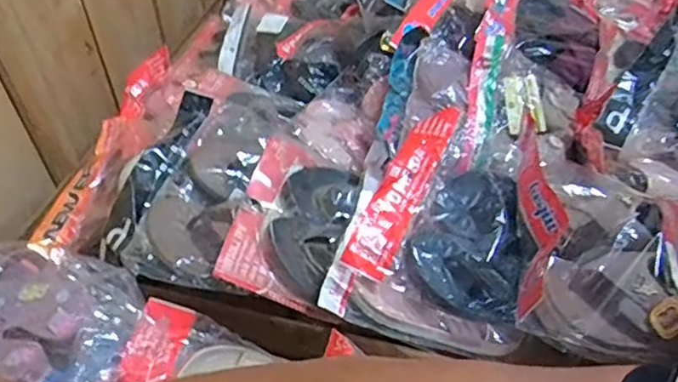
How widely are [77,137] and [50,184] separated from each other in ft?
0.321

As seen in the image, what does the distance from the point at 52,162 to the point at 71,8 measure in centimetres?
25.2

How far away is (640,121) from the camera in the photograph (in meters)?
0.767

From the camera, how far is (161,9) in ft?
4.026

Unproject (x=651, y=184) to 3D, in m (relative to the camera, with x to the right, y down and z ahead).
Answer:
(0.381, -0.008, 0.726)

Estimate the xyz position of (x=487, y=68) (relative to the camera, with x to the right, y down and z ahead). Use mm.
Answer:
(206, -169, 827)

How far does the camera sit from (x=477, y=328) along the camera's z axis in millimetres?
654

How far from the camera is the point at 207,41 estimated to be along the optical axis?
1078 millimetres

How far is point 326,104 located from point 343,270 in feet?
1.059

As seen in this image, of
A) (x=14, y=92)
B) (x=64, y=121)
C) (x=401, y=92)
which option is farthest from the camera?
(x=64, y=121)

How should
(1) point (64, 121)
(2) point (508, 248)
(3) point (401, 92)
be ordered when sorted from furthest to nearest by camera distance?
(1) point (64, 121) > (3) point (401, 92) > (2) point (508, 248)

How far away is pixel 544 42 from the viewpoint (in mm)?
890

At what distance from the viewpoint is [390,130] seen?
73.6 centimetres

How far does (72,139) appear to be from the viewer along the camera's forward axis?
104.9 centimetres

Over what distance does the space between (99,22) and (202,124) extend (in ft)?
1.306

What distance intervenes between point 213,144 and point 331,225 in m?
0.200

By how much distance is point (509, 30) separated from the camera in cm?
87.9

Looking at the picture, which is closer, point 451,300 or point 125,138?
point 451,300

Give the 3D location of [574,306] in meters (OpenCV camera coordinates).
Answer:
(0.248, 0.122, 0.627)

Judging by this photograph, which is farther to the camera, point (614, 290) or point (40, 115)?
point (40, 115)

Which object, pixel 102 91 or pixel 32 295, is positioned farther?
pixel 102 91

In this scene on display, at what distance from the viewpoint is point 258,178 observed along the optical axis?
727 millimetres

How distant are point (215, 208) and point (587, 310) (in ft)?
1.388
